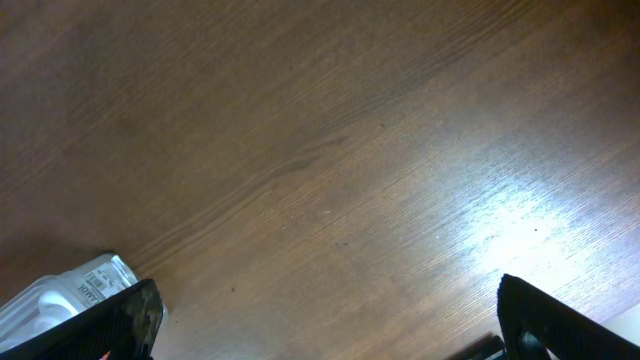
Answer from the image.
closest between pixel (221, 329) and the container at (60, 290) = container at (60, 290)
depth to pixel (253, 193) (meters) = 0.38
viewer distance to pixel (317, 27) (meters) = 0.35
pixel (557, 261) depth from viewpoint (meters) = 0.39
